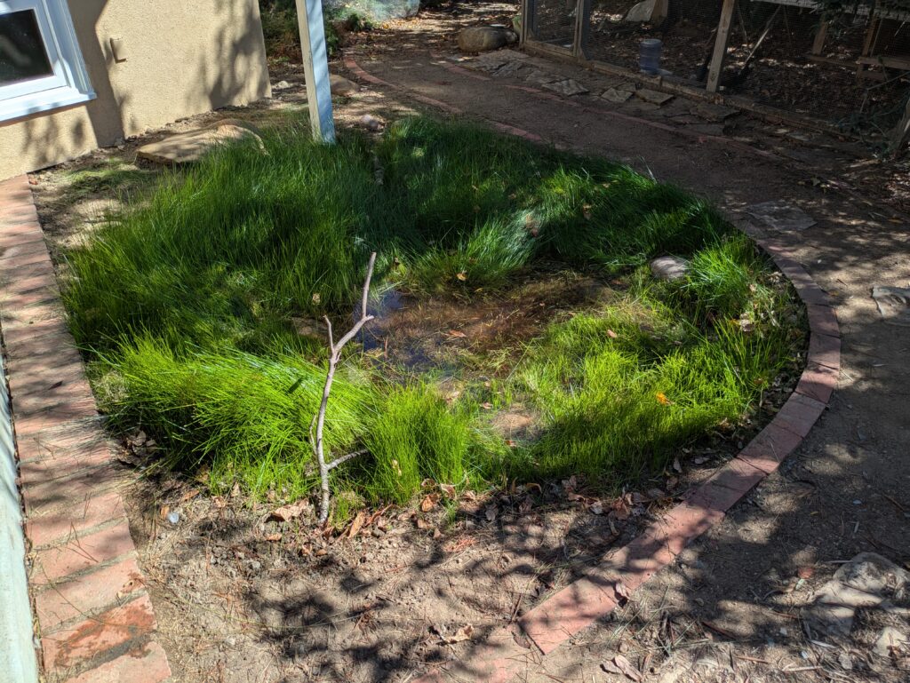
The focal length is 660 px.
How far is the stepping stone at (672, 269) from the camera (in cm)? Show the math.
Edge pixels: (649, 265), (689, 270)
Real size ≈ 16.6 cm
Apparent size = √((689 - 649)² + (270 - 265)²) = 40 px
Depth = focal length × real size / apparent size = 660 × 16.6 / 40 = 273.9 cm
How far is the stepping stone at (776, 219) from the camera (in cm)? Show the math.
Edge pixels: (751, 205), (807, 228)
Real size ≈ 29.5 cm
Apparent size = √((807 - 751)² + (228 - 205)²) = 61 px
Depth = focal length × real size / apparent size = 660 × 29.5 / 61 = 319.2 cm
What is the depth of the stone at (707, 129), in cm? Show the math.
Edge pixels: (685, 126), (724, 127)
Real size ≈ 26.7 cm
Apparent size = √((724 - 685)² + (127 - 126)²) = 39 px
Depth = focal length × real size / apparent size = 660 × 26.7 / 39 = 451.8 cm
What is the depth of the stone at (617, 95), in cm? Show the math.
Edge pixels: (601, 94), (631, 97)
Real size ≈ 23.5 cm
Apparent size = √((631 - 601)² + (97 - 94)²) = 30 px
Depth = focal length × real size / apparent size = 660 × 23.5 / 30 = 517.0 cm
